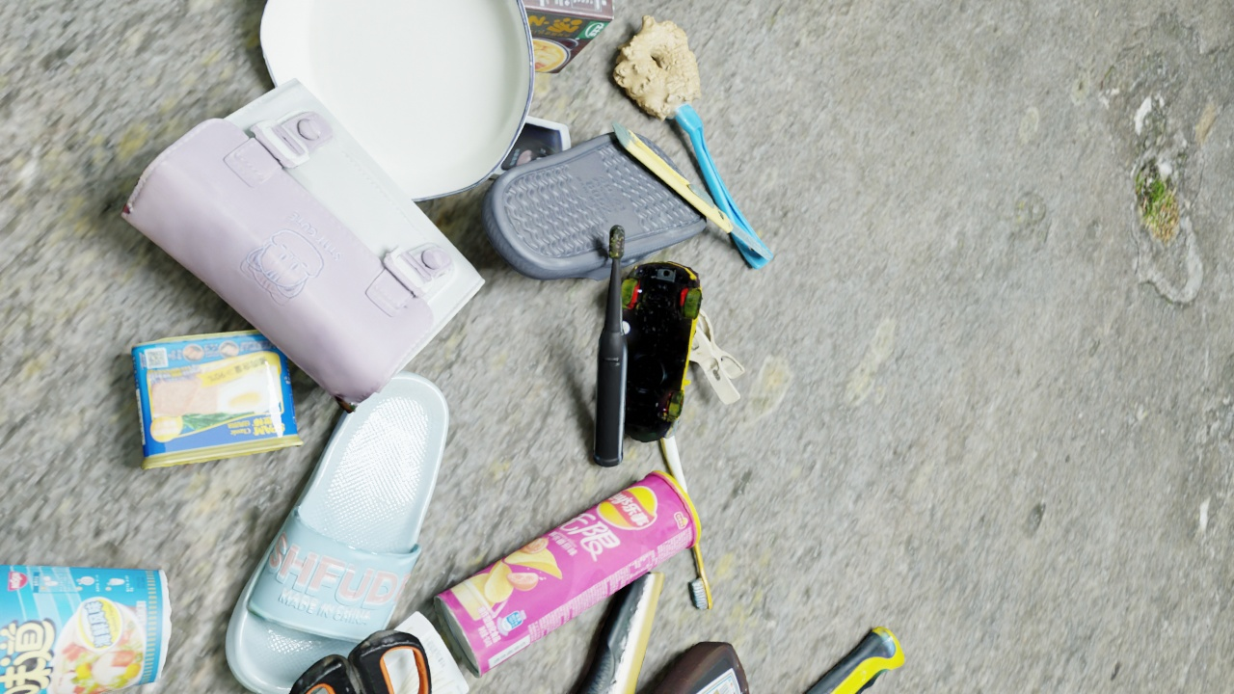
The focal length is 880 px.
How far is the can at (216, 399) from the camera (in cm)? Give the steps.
Edge pixels: (138, 408), (292, 389)
Physical span across the line of sight ≈ 10.7 cm
Apparent span = √((292 − 138)² + (408 − 389)²) = 155 px
Distance from the camera = focal length × physical span ÷ apparent span = 880 × 10.7 ÷ 155 = 60.7 cm
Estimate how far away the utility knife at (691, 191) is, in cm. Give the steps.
Edge pixels: (613, 127), (769, 260)
Physical span across the line of sight ≈ 18.1 cm
Apparent span = √((769 − 613)² + (260 − 127)²) = 205 px
Distance from the camera = focal length × physical span ÷ apparent span = 880 × 18.1 ÷ 205 = 77.7 cm
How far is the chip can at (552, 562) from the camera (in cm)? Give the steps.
Edge pixels: (454, 637), (688, 497)
Physical span across the line of sight ≈ 21.7 cm
Apparent span = √((688 − 454)² + (637 − 497)²) = 273 px
Distance from the camera = focal length × physical span ÷ apparent span = 880 × 21.7 ÷ 273 = 69.9 cm
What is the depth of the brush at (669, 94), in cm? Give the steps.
Edge pixels: (621, 46), (772, 254)
Physical span across the line of sight ≈ 23.9 cm
Apparent span = √((772 − 621)² + (254 − 46)²) = 257 px
Distance from the camera = focal length × physical span ÷ apparent span = 880 × 23.9 ÷ 257 = 81.8 cm
